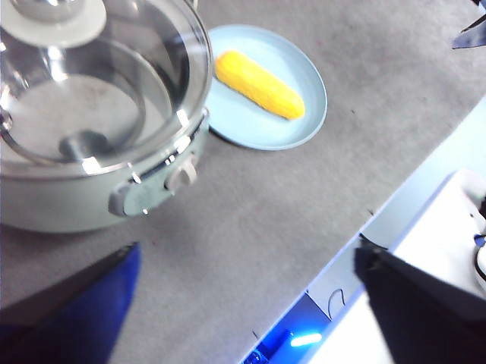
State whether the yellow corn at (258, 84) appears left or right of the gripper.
Right, that's it.
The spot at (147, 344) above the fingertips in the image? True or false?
False.
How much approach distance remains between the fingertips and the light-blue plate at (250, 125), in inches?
The light-blue plate at (250, 125) is 13.4 inches ahead.
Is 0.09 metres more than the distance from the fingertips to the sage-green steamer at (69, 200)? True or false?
False.
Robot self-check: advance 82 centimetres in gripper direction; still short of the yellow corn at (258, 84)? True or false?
False.
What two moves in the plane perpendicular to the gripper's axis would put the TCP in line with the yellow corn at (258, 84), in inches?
To center the yellow corn at (258, 84) on the tool axis, the gripper moves 0.5 inches right and 1.3 inches up.
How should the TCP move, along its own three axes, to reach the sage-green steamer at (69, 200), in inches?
You'd move 5.2 inches left, 1.2 inches down and 5.0 inches forward.
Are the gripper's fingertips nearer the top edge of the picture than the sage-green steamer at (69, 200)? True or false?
False.
